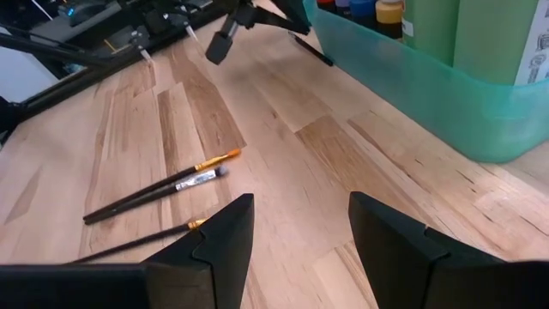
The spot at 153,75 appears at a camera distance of 20.0 in.
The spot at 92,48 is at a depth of 33.9 in.
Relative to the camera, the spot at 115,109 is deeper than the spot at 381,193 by 10.6 in.
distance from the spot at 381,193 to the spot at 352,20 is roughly 6.2 in
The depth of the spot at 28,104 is 23.3 in.
